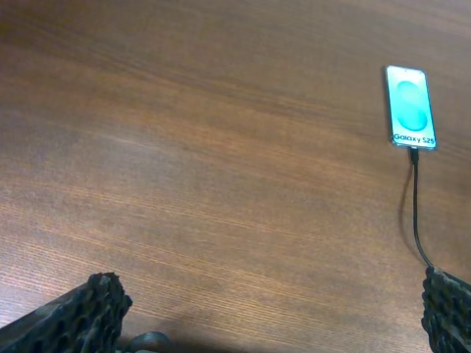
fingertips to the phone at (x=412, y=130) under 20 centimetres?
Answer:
No
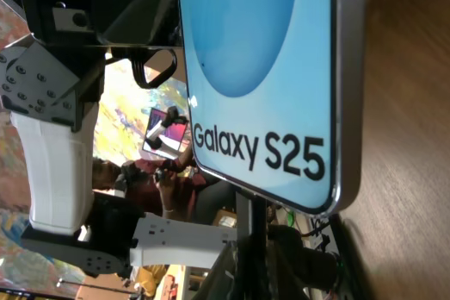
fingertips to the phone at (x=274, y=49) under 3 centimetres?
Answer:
No
